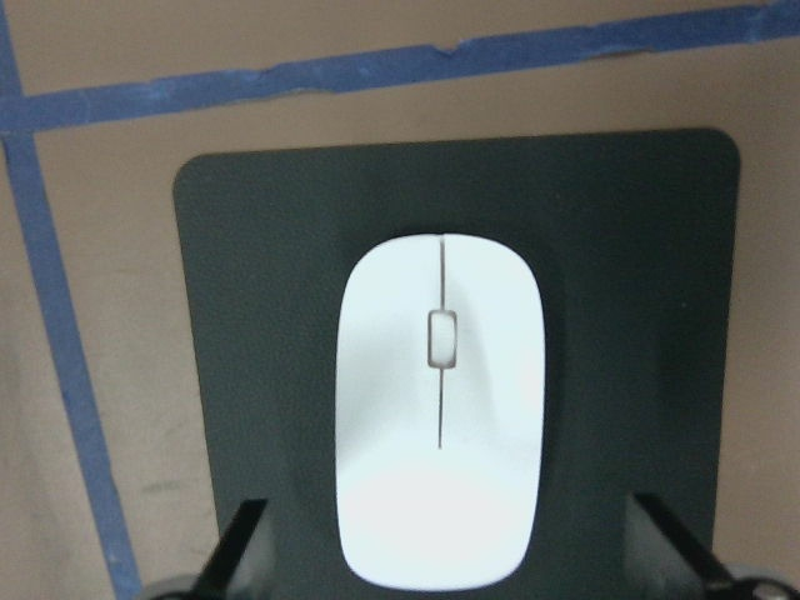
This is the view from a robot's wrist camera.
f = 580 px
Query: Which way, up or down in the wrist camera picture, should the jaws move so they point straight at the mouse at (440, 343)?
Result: up
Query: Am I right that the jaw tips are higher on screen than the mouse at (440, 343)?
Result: no
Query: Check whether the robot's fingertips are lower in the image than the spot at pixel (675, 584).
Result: no
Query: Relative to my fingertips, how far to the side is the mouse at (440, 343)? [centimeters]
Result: left by 0.1
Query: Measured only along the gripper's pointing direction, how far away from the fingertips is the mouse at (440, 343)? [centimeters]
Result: 0.8
